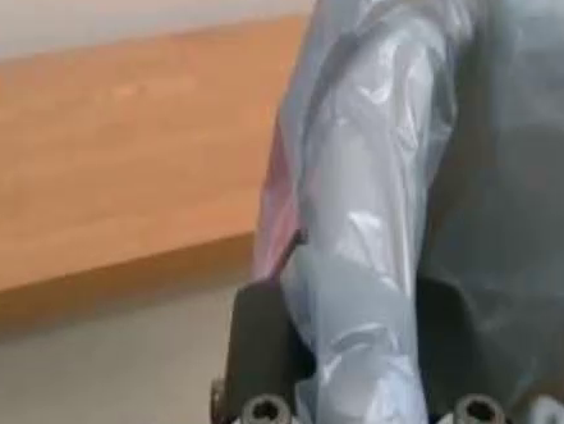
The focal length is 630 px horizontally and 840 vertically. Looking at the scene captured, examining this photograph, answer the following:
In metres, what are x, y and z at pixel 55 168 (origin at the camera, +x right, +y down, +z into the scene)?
(-0.136, -0.019, 0.377)

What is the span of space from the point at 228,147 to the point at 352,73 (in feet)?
0.907

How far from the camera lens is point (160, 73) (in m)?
0.503

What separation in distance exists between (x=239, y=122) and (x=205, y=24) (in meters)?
0.248

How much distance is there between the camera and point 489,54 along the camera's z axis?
0.123 m

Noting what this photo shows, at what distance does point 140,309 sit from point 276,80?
0.681ft

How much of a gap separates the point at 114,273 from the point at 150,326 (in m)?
0.035

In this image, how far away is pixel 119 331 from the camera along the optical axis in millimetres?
313

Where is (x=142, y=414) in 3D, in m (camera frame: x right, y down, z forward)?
(-0.076, 0.083, 0.336)

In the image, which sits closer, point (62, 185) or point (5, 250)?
point (5, 250)

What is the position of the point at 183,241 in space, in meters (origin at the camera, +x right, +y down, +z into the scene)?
(-0.048, 0.011, 0.302)

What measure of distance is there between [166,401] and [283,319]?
23.6cm

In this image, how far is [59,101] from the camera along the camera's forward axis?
1.537 ft

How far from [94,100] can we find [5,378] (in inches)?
7.95

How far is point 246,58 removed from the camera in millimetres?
519

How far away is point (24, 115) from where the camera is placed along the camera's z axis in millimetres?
449

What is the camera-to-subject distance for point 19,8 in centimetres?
58.0

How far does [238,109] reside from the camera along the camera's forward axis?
1.420 feet

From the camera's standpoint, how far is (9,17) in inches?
22.80
